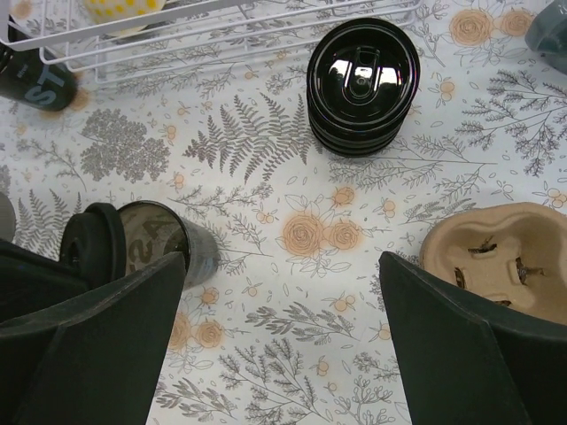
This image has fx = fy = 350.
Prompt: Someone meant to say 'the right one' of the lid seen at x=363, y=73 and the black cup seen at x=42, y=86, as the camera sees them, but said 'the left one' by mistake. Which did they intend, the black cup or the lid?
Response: The lid.

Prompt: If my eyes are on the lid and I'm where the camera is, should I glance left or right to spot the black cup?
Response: Left.

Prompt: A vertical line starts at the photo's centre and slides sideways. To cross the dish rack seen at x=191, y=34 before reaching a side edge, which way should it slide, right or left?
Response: Left.

